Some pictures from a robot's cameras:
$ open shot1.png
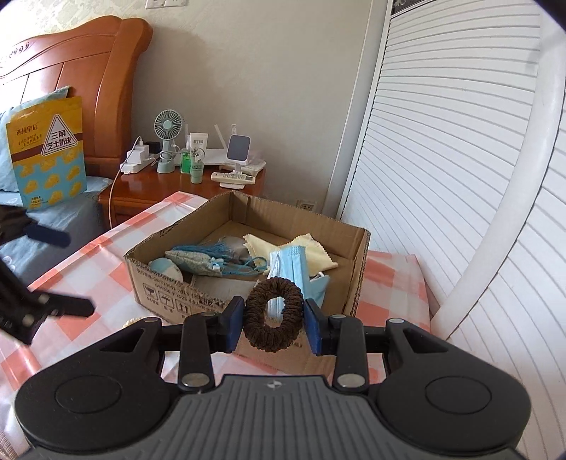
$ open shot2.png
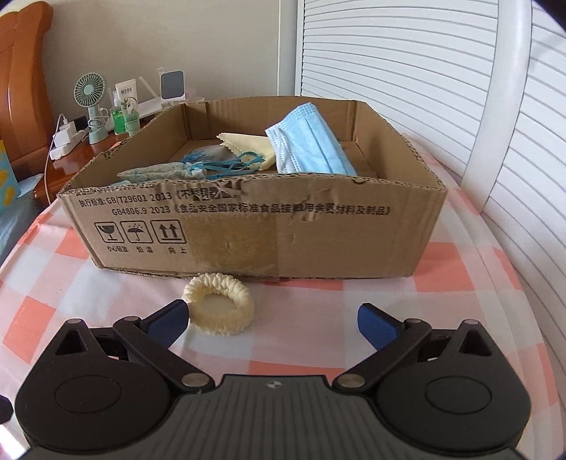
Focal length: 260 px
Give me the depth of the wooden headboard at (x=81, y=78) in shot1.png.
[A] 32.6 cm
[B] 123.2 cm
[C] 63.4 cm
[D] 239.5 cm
[C]
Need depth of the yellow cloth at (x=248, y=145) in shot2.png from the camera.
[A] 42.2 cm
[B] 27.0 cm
[B]
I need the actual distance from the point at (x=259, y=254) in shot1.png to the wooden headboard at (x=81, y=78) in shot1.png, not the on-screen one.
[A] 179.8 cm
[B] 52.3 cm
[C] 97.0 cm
[C]
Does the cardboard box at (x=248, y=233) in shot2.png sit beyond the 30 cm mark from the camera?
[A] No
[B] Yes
[A]
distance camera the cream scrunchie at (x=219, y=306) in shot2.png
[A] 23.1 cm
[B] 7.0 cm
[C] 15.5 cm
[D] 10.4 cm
[C]
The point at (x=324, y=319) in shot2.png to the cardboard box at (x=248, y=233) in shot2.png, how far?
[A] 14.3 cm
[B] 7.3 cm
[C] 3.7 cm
[B]
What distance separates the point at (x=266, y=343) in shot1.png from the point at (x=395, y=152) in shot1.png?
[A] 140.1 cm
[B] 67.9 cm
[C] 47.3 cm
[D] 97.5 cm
[B]
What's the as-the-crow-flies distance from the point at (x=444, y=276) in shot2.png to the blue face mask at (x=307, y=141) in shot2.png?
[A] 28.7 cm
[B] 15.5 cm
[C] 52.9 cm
[B]
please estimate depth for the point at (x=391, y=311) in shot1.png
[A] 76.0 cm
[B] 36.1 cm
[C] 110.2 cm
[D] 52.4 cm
[B]
